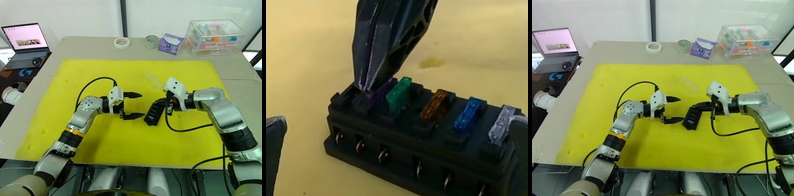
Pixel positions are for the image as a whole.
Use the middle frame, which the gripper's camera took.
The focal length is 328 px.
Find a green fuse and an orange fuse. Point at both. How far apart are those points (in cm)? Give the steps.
Green fuse: at (399, 91), depth ~ 16.3 cm
Orange fuse: at (434, 105), depth ~ 15.6 cm
Difference in the image plane ~ 1.7 cm
Depth difference = 16.3 - 15.6 = 0.7 cm
Distance = sqrt(difference in the image plane**2 + depth difference**2) = sqrt(1.7**2 + 0.7**2) = 1.8 cm
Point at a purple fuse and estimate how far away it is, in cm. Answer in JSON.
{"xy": [378, 95], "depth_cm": 16.9}
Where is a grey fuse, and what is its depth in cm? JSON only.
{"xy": [500, 123], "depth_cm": 14.2}
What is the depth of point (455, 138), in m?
0.141
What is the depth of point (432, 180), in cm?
15.2
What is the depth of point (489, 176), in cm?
13.3
